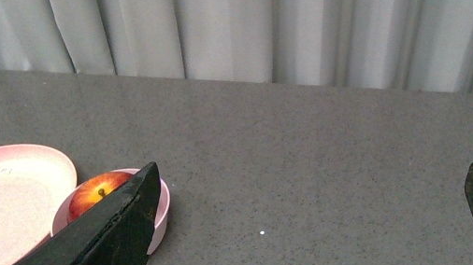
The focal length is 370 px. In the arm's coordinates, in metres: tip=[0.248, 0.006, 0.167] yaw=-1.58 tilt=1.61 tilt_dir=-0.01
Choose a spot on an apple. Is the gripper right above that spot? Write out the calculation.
Apple: at (95, 189)
Spot straight below the gripper: below the image
Gap right in the image ≈ -0.207 m
Gap up in the image ≈ 0.223 m
Image right, in the arm's axes = (cos(yaw), sin(yaw)) = (cos(-1.58), sin(-1.58)) = (-0.009, -1.000)
Image up, in the arm's axes = (-sin(yaw), cos(yaw)) = (1.000, -0.009)
Move = gap right * image right + gap up * image up = -0.207 * (-0.009, -1.000) + 0.223 * (1.000, -0.009) = (0.225, 0.205) m
Target = tip + move = (0.248, 0.006) + (0.225, 0.205) = (0.473, 0.211) m
Length of the move = sqrt(0.225^2 + 0.205^2) = 0.304 m
Lined up (within 0.02 m)? 0.304 >= 0.02, so no
